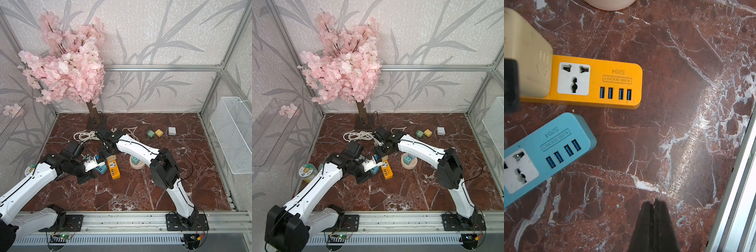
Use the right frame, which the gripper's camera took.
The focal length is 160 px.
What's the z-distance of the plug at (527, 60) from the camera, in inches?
5.8
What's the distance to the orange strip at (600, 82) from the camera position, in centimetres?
19.3
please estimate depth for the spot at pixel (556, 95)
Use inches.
7.6
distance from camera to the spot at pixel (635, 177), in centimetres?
22.0
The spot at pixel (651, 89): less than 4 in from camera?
No.
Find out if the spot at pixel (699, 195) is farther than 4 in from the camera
Yes.
